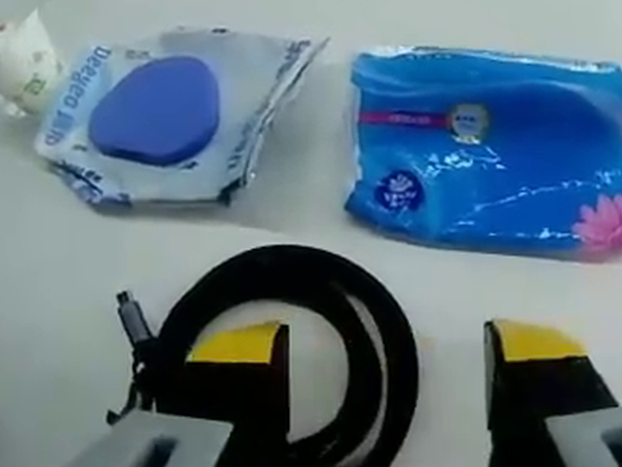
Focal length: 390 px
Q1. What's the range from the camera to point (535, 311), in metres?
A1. It's about 0.128 metres away.

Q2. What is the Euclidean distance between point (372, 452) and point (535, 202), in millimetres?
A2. I'd say 111 millimetres.

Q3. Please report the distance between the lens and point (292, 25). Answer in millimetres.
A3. About 238 millimetres from the camera.

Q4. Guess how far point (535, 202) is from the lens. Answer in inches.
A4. Roughly 5.2 inches.

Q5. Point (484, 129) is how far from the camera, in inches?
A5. Depth: 5.5 inches.

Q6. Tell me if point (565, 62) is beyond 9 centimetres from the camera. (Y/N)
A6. Y

